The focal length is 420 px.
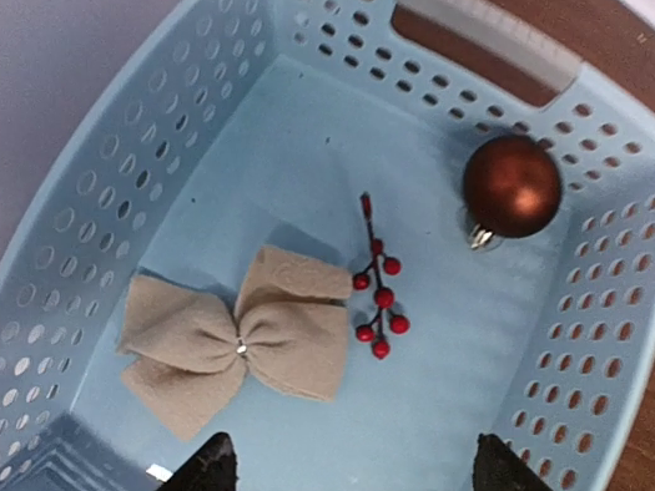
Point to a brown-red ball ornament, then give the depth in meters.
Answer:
(512, 185), 0.166 meters

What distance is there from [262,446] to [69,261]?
11.6cm

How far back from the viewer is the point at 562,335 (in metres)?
0.167

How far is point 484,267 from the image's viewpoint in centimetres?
19.9

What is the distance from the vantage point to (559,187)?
0.546ft

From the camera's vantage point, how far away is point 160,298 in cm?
18.3

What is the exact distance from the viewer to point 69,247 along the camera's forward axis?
0.439ft

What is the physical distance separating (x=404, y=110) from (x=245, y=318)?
0.131 metres

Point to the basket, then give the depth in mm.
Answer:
[129, 166], 148 mm

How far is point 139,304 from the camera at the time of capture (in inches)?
7.15

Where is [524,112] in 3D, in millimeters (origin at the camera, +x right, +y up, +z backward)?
(88, 60, -168)

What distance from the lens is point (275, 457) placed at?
0.177m

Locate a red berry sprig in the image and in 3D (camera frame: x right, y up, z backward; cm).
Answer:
(378, 297), at (2.2, -2.2, -17.7)

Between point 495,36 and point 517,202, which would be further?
point 517,202

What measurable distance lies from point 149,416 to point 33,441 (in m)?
0.061

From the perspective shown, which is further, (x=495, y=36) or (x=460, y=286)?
(x=460, y=286)

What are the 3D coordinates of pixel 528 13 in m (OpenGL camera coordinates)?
(0.140, 0.166, -0.242)

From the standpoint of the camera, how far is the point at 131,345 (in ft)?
0.543

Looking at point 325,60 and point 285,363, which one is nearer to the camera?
point 285,363

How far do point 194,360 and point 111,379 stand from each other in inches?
2.06

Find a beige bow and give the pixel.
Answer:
(241, 342)
